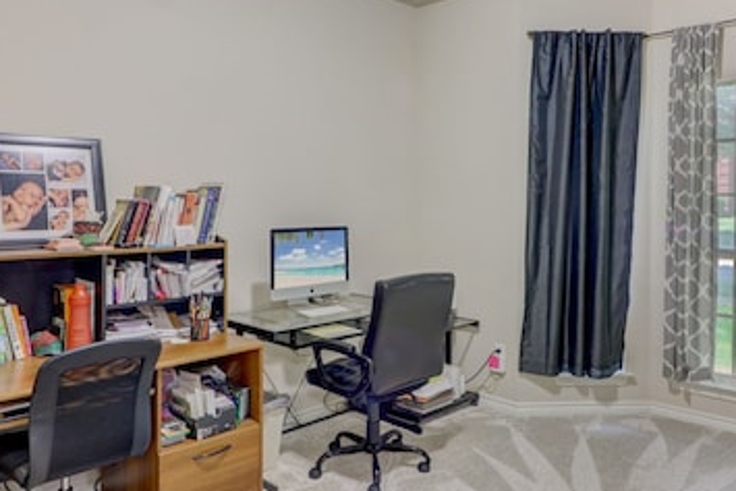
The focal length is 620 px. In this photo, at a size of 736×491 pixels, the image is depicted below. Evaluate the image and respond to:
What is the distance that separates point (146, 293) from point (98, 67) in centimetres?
104

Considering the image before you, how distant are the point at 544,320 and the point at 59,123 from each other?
9.16 feet

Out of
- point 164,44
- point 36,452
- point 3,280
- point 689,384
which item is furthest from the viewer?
point 689,384

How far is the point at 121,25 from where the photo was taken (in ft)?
9.52

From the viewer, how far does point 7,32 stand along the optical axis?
102 inches

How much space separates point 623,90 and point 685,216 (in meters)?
0.84

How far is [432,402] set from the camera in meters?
3.17

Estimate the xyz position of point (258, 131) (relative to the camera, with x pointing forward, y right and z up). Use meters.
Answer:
(3.45, -0.60, 0.64)

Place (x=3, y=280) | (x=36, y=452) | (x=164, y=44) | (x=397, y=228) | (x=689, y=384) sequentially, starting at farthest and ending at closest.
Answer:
(x=397, y=228), (x=689, y=384), (x=164, y=44), (x=3, y=280), (x=36, y=452)

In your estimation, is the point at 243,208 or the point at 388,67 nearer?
the point at 243,208

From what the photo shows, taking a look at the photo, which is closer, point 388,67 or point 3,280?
point 3,280

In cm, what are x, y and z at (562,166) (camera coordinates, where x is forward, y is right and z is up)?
(363, 117, 48)

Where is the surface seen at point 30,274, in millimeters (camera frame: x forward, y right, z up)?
(2634, -1372, -112)

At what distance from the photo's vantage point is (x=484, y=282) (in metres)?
4.01

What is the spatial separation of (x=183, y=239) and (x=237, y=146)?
2.49 feet

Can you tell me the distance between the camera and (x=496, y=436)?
3483 mm

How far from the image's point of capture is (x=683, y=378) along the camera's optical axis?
140 inches

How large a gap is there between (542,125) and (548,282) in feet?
3.17

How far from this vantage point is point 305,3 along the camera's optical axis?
3.62m

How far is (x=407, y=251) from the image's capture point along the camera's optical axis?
14.2 ft

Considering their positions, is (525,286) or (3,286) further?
(525,286)

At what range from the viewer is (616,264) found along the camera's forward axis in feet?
12.1

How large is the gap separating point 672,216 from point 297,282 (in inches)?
87.4
